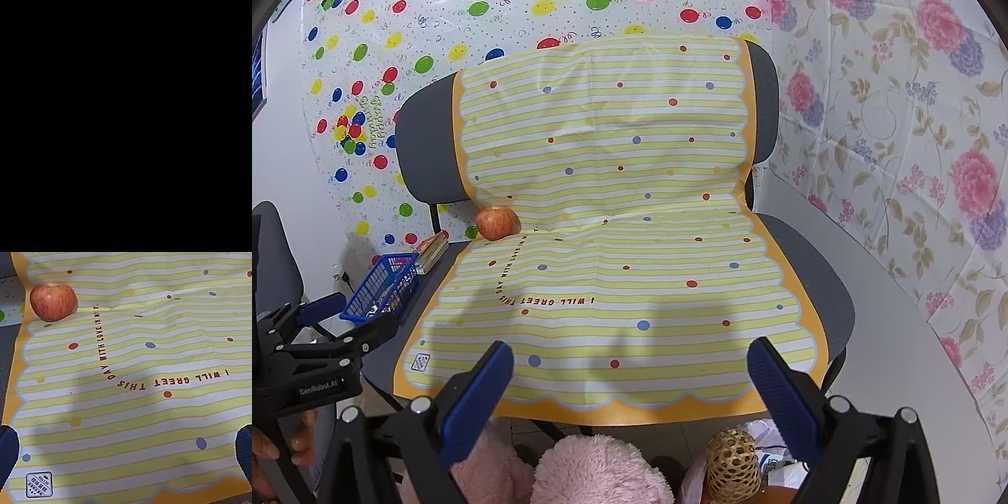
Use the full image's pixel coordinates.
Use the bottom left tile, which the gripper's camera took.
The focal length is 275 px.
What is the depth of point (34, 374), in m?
0.374
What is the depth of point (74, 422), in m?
0.308
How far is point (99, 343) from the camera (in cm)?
40.9
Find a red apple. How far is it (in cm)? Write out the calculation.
Pixel: (53, 301)
Opposite edges: (31, 307), (75, 295)
Size in the image = sqrt((75 - 31)^2 + (307 - 295)^2) = 46 px
Real size ≈ 8.1 cm
Depth = focal length * real size / size in the image = 275 * 8.1 / 46 = 48.4 cm
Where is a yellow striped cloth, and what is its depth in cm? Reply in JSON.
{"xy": [159, 334], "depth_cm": 41.4}
